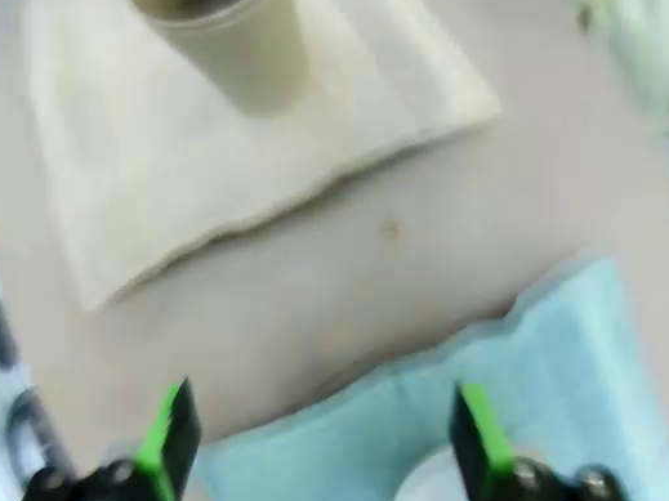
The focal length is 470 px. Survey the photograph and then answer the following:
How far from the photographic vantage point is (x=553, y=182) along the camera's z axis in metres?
0.339

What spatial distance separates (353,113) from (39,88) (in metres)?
0.327

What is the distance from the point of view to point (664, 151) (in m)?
0.332

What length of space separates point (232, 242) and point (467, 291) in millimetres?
184

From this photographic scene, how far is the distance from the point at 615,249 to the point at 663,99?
15.5cm

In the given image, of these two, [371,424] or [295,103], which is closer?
[371,424]

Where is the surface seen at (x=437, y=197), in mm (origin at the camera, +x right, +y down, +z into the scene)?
(78, -40, 347)

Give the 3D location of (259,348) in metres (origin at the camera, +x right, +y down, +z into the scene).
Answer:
(-0.057, 0.075, 0.351)

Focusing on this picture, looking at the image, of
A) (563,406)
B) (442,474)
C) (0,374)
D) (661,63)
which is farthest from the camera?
(0,374)

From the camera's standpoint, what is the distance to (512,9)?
35.4 cm

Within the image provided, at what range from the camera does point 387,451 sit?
1.077 feet

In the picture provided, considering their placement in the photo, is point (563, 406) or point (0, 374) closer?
point (563, 406)

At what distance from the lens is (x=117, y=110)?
1.218 ft

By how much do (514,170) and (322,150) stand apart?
15.0 centimetres

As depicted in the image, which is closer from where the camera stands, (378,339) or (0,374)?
(378,339)

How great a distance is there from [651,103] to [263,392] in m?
0.418

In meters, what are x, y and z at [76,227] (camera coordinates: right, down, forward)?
(-0.230, -0.023, 0.374)

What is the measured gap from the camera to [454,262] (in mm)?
342

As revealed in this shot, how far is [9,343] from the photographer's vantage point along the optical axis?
51.3 cm

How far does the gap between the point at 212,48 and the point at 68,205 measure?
24.3 centimetres

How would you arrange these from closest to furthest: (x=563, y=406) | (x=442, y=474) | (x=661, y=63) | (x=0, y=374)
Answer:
(x=442, y=474) → (x=563, y=406) → (x=661, y=63) → (x=0, y=374)

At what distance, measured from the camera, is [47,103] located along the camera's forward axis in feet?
1.282

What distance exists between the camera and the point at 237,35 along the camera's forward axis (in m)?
0.218
